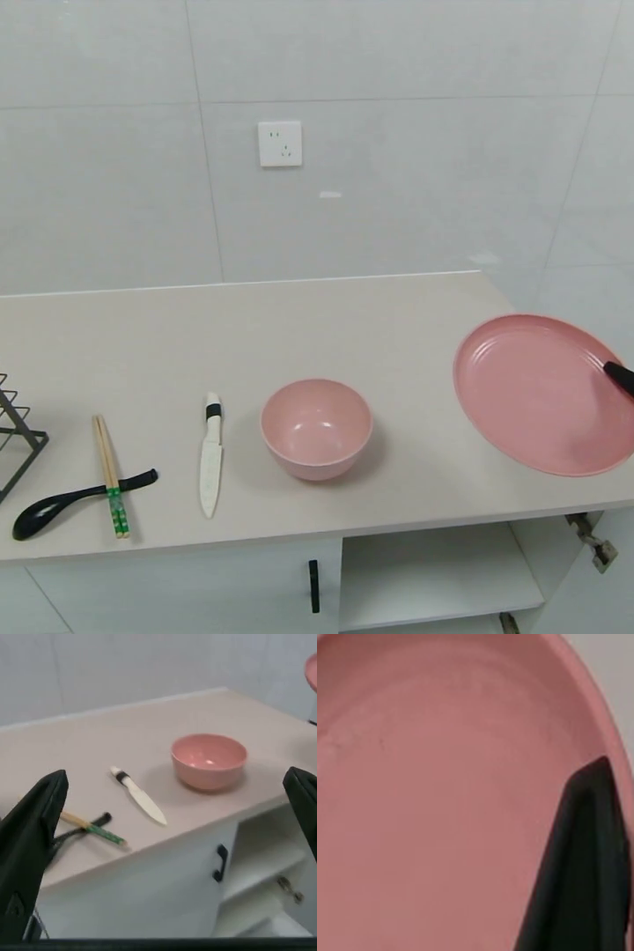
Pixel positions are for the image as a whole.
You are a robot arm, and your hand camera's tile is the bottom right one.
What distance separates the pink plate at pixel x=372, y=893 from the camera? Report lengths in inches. 6.8
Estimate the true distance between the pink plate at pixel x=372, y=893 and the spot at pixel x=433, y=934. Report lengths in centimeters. 2.3
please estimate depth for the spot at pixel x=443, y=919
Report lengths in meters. 0.156
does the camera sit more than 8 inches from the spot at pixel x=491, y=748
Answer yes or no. No
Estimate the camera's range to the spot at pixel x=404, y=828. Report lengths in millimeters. 171
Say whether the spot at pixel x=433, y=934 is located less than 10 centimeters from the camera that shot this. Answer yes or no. No
